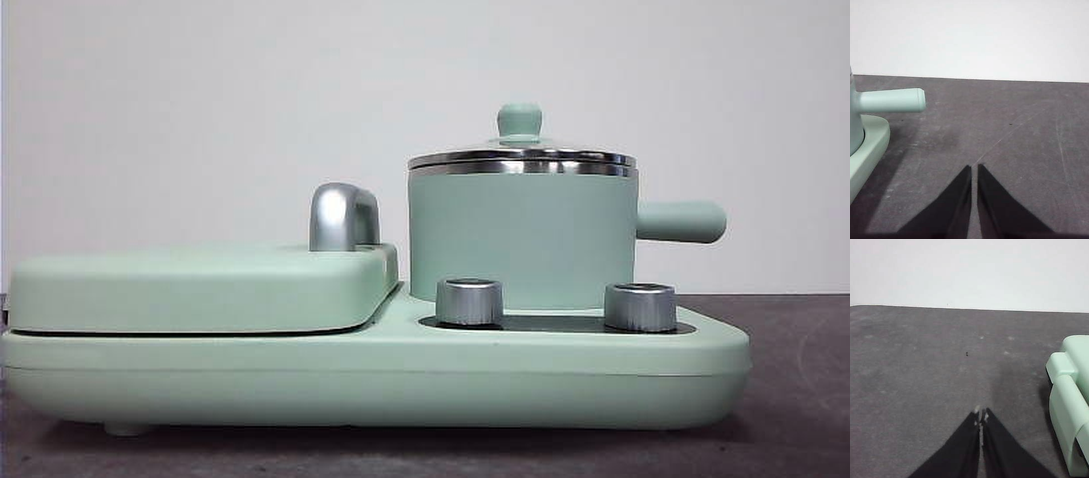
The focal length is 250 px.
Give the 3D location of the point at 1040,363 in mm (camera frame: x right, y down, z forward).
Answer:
(129, 9, 450)

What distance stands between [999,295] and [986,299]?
3.7 cm

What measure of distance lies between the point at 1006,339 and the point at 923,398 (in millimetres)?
251

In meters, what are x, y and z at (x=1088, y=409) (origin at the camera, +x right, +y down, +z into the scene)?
(0.109, 0.047, 0.228)

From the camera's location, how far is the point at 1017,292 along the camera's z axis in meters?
0.69

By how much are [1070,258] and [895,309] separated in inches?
18.87

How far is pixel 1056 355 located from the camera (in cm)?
31.0

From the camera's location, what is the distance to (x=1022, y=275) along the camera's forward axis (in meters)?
0.66

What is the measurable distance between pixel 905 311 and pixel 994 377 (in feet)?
1.24

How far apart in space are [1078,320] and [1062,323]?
5.5 centimetres

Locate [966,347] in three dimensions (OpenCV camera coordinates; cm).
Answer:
(-0.6, -2.1, 49.9)

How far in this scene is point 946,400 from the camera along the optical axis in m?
0.36

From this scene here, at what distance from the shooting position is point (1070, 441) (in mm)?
232

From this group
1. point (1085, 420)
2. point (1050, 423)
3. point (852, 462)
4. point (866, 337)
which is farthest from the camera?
point (866, 337)

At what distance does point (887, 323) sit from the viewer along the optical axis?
60.5cm

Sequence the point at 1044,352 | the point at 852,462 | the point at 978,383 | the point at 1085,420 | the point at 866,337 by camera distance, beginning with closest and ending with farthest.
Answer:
the point at 1085,420
the point at 852,462
the point at 978,383
the point at 1044,352
the point at 866,337

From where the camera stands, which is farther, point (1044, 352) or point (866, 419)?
point (1044, 352)

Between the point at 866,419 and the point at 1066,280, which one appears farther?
the point at 1066,280

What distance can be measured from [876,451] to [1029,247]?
574mm

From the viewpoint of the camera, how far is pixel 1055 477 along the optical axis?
6.8 cm

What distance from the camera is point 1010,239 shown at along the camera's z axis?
2.041 feet

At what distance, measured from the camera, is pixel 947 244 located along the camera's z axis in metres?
0.63

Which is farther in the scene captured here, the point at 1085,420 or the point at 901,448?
the point at 901,448
